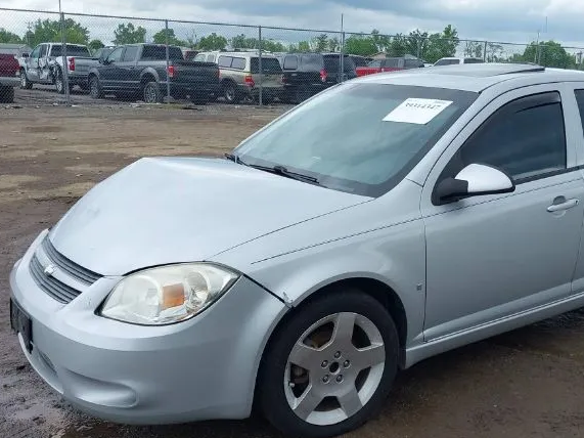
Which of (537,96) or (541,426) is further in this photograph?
(537,96)

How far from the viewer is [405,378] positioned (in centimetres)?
394

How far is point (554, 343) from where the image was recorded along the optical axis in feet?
14.5

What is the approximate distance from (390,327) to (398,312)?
4.6 inches

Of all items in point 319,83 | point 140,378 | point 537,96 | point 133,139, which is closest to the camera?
point 140,378

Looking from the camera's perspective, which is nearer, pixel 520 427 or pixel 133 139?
pixel 520 427

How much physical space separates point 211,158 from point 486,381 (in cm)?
204

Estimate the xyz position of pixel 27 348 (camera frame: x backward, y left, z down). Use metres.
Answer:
(-3.34, 1.18, 0.58)

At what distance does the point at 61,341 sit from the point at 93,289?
0.77 ft

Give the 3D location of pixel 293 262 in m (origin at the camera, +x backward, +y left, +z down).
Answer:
(-3.02, 0.00, 0.18)

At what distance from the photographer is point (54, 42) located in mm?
27503

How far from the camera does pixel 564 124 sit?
4125 millimetres

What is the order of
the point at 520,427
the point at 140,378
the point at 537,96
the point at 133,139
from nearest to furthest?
1. the point at 140,378
2. the point at 520,427
3. the point at 537,96
4. the point at 133,139

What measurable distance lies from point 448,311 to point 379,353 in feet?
1.54

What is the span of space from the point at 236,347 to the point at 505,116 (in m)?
1.95

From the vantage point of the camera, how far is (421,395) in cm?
373

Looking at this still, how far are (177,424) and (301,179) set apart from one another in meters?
1.30

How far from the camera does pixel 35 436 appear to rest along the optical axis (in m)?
3.36

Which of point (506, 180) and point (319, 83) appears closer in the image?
point (506, 180)

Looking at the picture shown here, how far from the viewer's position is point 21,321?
3.34m

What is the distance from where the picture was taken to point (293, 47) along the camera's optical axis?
1430 inches

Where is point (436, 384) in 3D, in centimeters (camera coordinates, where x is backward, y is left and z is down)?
(-386, -77, 88)

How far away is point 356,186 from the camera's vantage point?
3.50 m
